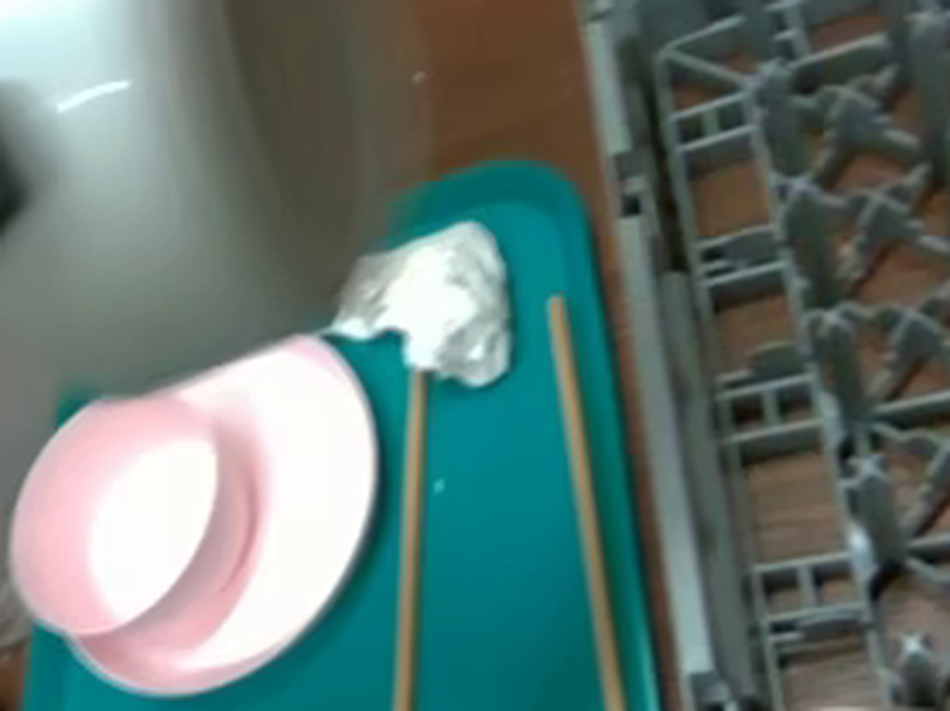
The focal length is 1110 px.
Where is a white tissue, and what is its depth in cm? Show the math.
Location: (428, 292)
Edge pixels: (412, 367), (459, 228)
Apparent size = √((459 - 412)² + (367 - 228)²) = 147 px
True size ≈ 6.8 cm
Distance = focal length × true size / apparent size = 1110 × 6.8 / 147 = 51.3 cm
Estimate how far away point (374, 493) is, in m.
0.489
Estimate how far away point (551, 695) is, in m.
0.431
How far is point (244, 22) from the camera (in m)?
0.190
